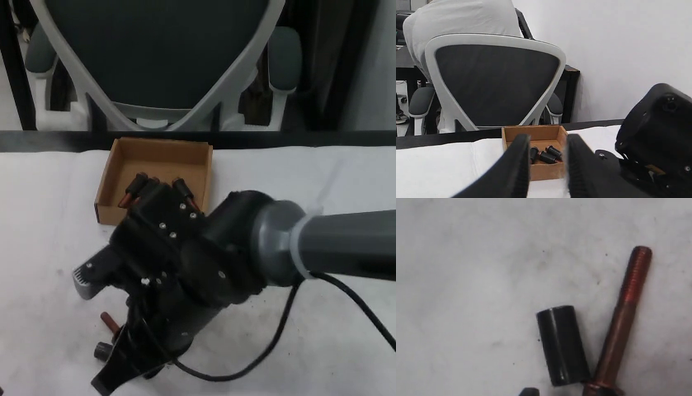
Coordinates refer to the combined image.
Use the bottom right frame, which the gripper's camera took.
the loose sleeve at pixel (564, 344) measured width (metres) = 0.017
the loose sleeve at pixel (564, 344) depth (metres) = 0.126
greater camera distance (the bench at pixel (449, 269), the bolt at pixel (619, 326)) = bench
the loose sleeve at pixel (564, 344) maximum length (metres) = 0.033
